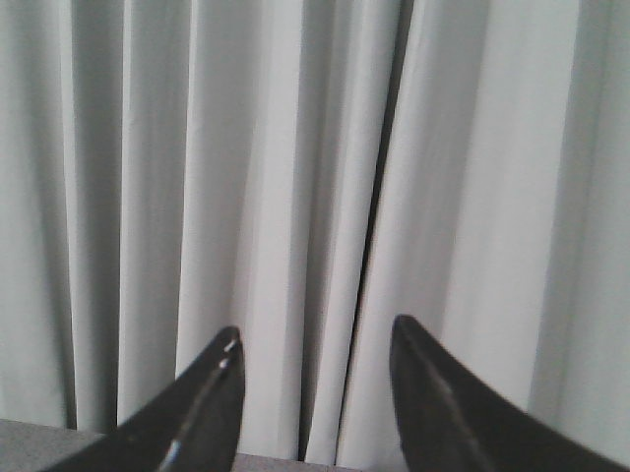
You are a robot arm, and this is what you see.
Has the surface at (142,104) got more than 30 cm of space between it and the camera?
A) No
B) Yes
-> B
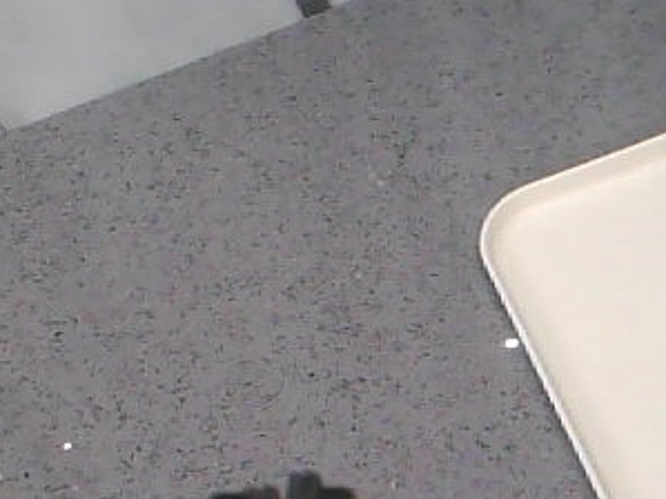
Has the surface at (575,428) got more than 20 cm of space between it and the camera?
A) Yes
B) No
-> A
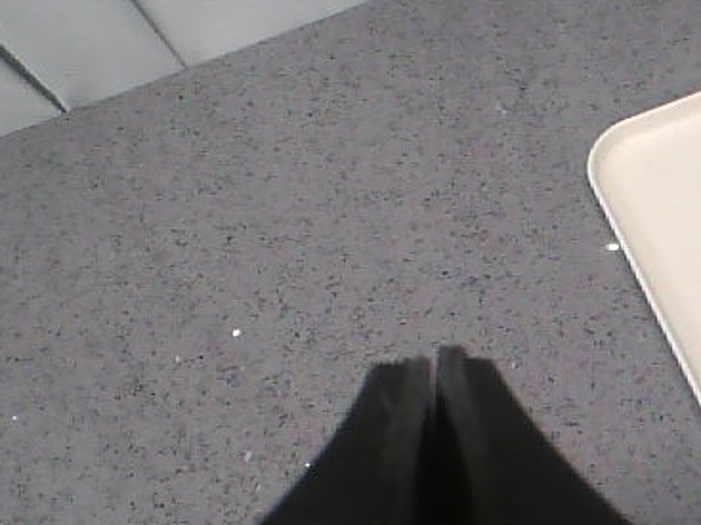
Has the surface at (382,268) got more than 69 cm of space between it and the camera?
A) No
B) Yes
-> A
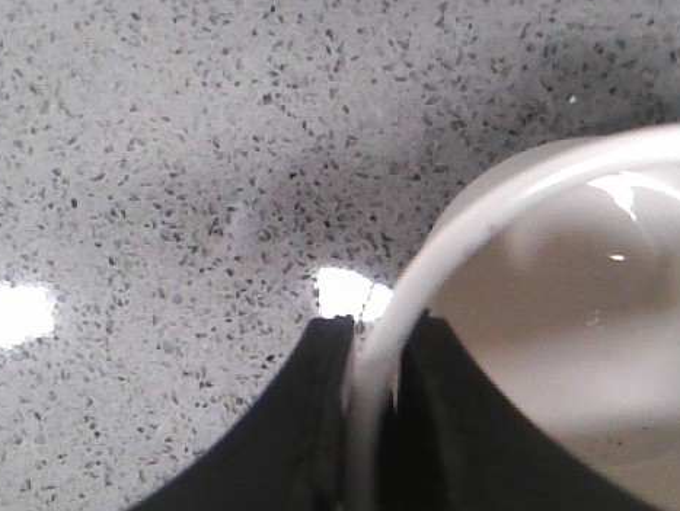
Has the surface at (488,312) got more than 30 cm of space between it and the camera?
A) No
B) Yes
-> A
